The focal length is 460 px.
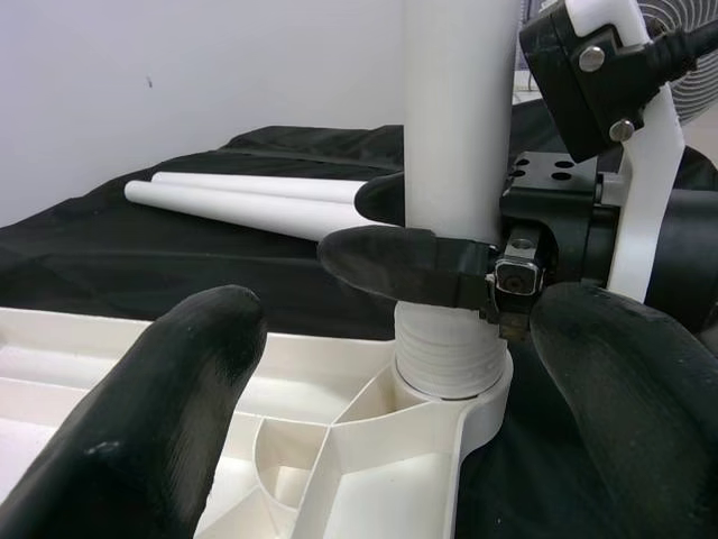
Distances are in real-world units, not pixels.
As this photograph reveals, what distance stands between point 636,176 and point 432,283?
0.062 meters

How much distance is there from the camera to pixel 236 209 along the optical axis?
1.183 feet

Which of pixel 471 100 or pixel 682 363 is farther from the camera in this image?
pixel 471 100

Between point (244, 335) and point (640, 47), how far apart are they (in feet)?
0.354

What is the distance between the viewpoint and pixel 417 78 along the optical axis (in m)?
0.136

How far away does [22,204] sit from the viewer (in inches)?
16.25

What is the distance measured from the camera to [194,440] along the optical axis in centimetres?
6.6

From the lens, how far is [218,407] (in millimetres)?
73

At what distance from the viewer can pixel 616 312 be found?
7.6cm

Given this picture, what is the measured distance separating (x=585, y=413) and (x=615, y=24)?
8.8 cm

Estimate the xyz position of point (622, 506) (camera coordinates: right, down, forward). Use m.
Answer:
(0.039, 0.036, 0.068)

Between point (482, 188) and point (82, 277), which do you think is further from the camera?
point (82, 277)

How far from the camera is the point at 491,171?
0.143m

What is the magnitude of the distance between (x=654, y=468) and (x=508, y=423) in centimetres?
14.2

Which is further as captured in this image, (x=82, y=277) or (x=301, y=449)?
(x=82, y=277)

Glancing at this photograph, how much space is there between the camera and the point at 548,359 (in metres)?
0.092

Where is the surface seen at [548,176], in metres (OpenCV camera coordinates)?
(0.056, -0.028, 0.139)

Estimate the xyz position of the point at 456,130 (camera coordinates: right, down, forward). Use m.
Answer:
(0.027, -0.041, 0.137)

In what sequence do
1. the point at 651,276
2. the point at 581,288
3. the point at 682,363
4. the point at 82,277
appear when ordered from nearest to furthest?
the point at 682,363 → the point at 581,288 → the point at 651,276 → the point at 82,277

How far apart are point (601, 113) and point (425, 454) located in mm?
135

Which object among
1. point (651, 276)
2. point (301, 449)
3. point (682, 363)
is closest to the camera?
point (682, 363)

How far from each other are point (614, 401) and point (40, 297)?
35.0 centimetres

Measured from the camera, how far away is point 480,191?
14.4 cm
